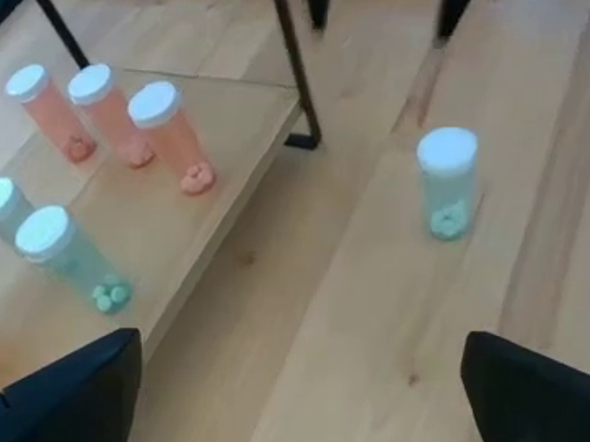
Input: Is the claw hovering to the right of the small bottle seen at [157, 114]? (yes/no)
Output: yes
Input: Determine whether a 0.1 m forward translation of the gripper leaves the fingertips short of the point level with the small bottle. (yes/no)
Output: yes
